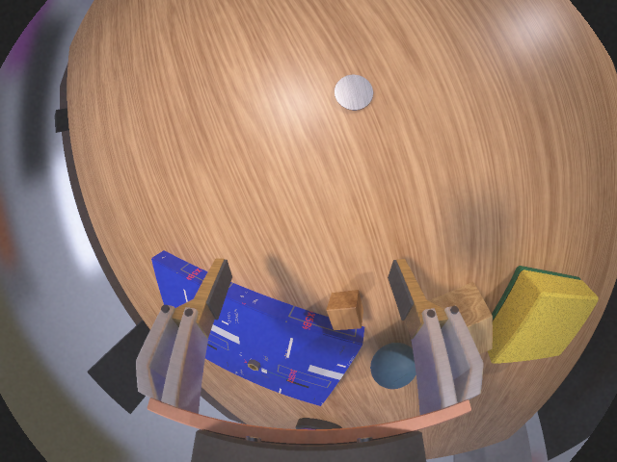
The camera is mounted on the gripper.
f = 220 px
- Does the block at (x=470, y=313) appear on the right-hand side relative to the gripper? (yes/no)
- Yes
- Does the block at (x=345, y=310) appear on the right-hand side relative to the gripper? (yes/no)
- Yes
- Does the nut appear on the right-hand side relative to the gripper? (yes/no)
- No
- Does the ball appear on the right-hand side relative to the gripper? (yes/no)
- Yes
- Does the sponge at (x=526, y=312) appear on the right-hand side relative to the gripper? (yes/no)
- Yes
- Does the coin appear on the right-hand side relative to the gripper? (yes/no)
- Yes
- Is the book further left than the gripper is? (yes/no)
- Yes
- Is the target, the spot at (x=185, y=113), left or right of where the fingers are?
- Left
